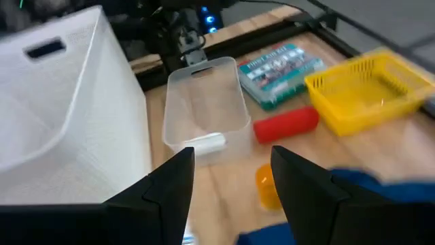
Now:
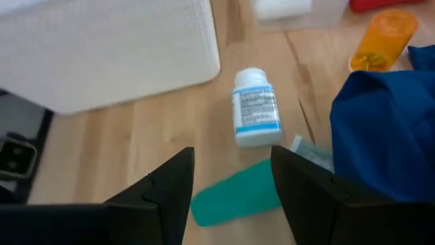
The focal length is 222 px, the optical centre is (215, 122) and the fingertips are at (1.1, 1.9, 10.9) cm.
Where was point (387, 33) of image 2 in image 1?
[268, 182]
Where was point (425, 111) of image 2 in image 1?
out of view
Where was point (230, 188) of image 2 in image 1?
out of view
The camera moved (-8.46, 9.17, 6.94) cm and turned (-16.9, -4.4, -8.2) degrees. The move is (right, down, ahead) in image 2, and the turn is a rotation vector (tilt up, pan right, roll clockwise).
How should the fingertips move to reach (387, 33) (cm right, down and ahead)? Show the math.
In image 1: (268, 182)
Lens distortion: small
Corrected for the turn = (268, 182) rotated by (16.9, 4.4, 8.2) degrees = (280, 124)
Disparity in x = 280 - 387 = -107 px
Pixels from centre = 280 - 215 = 65 px
Depth = (focal length * move right - pixels from centre * move ahead) / disparity = (222 * (-8.46) - 65 * 6.94) / (-107) = (-1878.12 - 451.1) / (-107) = -2329.22 / (-107) = 21.8 cm
Right of the camera: about 17.2 cm
Down from the camera: about -8.9 cm
From the fingertips = (right, down, depth) - fingertips = (17.2, -8.9, 21.8) - (1.1, 1.9, 10.9) = (16.1, -10.8, 10.9) cm
Between the fingers? no
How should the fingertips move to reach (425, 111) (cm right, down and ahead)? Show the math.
In image 1: out of view, so can't triangulate
Estimated depth: about 17.0 cm
Right of the camera: about 16.3 cm
Down from the camera: about -0.8 cm
From the fingertips = (right, down, depth) - fingertips = (16.3, -0.8, 17.0) - (1.1, 1.9, 10.9) = (15.2, -2.7, 6.1) cm
Between the fingers? no
